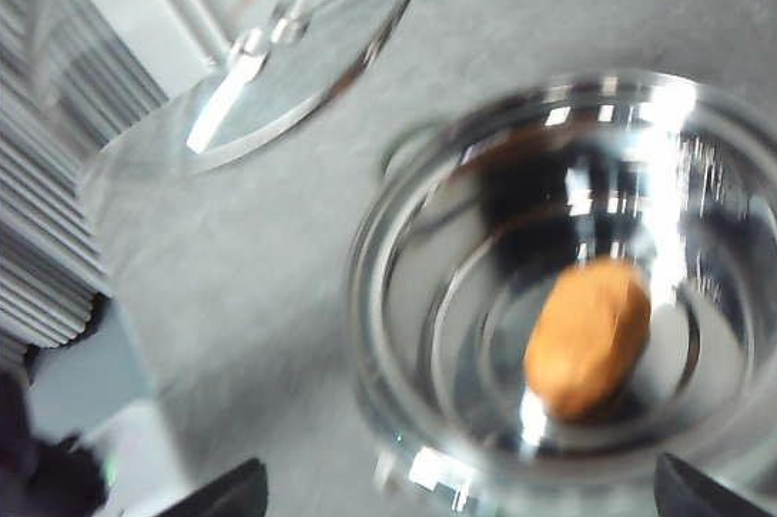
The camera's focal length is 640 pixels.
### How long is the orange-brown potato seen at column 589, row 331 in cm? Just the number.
9.2

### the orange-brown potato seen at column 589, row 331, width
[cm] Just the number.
5.6

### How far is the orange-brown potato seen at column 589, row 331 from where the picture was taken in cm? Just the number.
33.3

